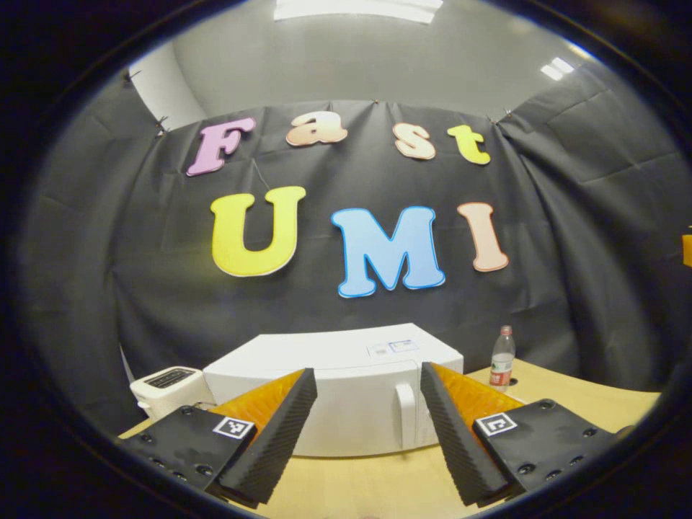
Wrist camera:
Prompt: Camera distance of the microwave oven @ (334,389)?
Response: ~28.4 centimeters

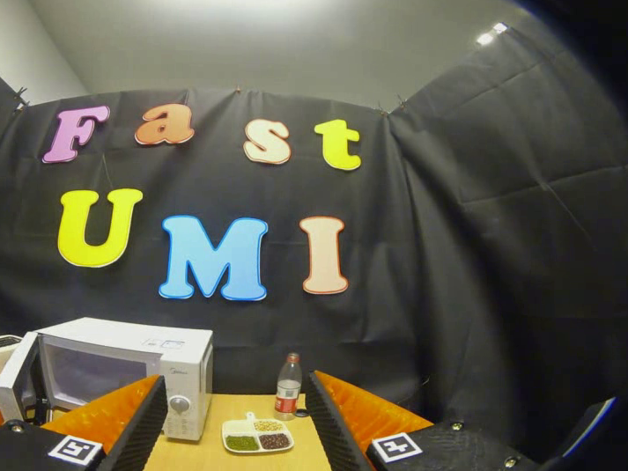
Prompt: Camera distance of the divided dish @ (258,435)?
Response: ~48.1 centimeters

